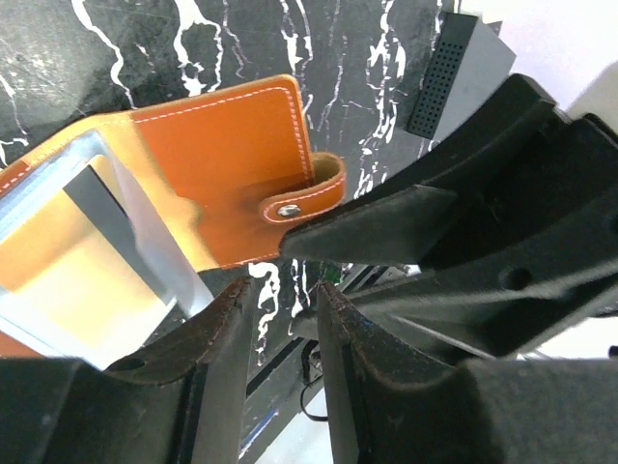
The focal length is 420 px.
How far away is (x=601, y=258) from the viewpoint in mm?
126

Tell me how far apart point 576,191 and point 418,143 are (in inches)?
10.86

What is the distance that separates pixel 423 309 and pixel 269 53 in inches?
5.56

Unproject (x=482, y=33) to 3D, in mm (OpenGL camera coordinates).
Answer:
(144, 166, -354)

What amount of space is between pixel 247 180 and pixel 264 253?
0.147 feet

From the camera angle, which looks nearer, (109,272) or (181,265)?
(109,272)

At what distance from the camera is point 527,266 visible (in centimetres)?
13.8

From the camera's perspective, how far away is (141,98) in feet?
0.531

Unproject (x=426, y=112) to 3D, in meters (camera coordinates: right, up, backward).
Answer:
(0.102, 0.104, -0.368)

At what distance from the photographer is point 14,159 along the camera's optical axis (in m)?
0.134

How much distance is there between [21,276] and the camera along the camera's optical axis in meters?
0.143

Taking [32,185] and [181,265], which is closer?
[32,185]

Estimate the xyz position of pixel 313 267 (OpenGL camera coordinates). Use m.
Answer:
(0.003, -0.029, -0.348)

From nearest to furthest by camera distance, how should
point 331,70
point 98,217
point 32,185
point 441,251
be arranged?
point 32,185 → point 98,217 → point 441,251 → point 331,70

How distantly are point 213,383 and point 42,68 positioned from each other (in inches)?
4.60

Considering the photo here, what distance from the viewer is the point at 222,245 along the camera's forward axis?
0.196 metres

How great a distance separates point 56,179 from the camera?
14.1cm

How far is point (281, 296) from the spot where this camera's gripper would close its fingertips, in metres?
0.180

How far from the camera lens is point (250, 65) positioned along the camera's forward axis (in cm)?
19.9

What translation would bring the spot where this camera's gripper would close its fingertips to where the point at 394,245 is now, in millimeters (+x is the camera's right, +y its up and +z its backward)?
(49, 13, -46)

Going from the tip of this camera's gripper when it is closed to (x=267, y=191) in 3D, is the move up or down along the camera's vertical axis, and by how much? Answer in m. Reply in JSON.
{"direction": "up", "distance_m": 0.036}

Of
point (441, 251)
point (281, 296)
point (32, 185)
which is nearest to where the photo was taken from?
point (32, 185)

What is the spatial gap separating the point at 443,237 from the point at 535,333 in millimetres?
57

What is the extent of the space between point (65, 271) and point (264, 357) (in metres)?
0.217

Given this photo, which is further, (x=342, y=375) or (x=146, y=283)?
(x=146, y=283)

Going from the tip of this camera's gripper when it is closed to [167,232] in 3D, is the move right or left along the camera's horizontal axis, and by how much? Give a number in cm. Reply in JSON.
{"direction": "left", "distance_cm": 5.4}

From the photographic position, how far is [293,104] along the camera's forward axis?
14.6cm
